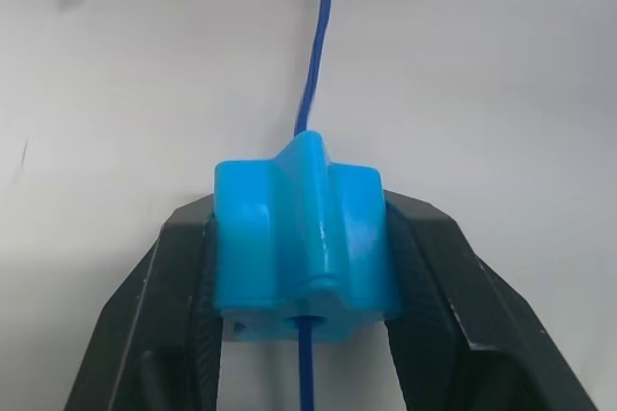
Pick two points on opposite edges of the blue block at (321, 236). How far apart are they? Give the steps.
True size ~ 3.0 cm
Edge pixels: (217, 253), (384, 226)
Size in pixels = sqrt((384 - 217)**2 + (253 - 226)**2) = 169 px
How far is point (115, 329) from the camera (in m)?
0.063
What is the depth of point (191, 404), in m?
0.061
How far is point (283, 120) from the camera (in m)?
0.115
